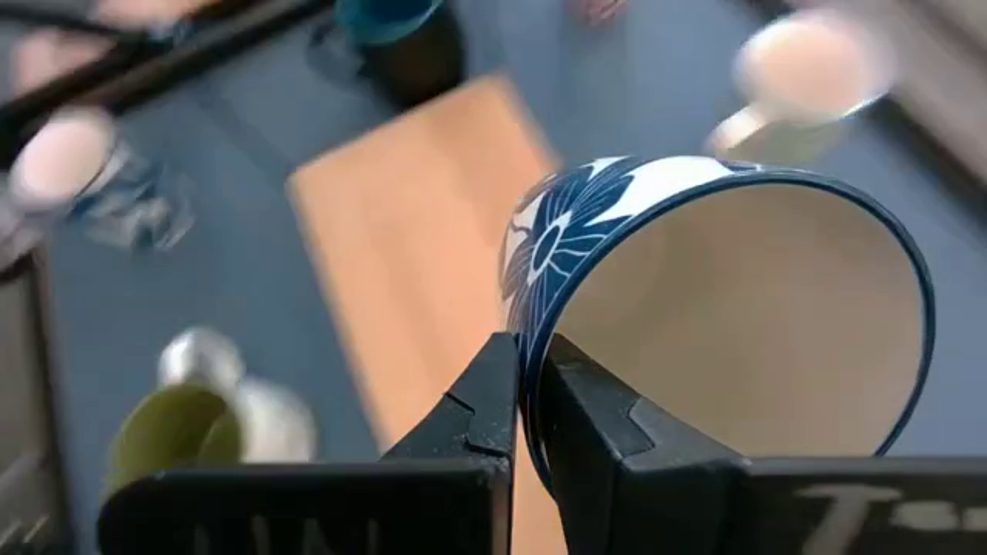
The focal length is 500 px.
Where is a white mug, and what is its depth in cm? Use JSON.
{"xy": [813, 67], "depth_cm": 33.7}
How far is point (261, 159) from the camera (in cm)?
50.8
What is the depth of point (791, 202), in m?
0.115
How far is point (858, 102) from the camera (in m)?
0.317
